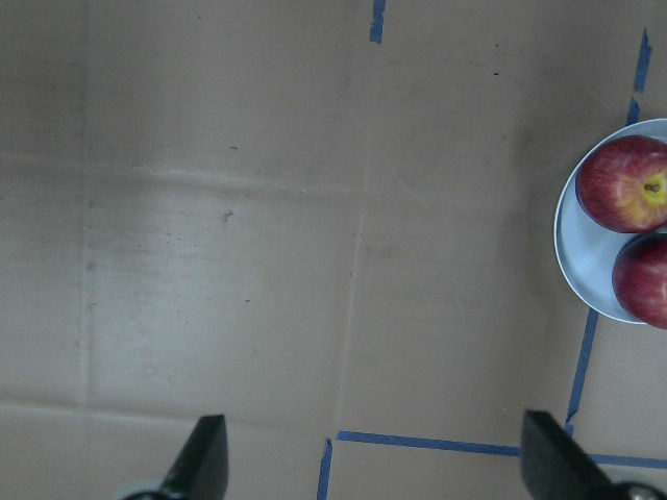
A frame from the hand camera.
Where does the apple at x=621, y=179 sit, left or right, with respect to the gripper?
Right
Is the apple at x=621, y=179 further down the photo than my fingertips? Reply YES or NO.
NO
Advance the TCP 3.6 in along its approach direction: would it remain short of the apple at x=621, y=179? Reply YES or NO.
YES
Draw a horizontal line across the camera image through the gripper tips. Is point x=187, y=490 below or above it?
Below
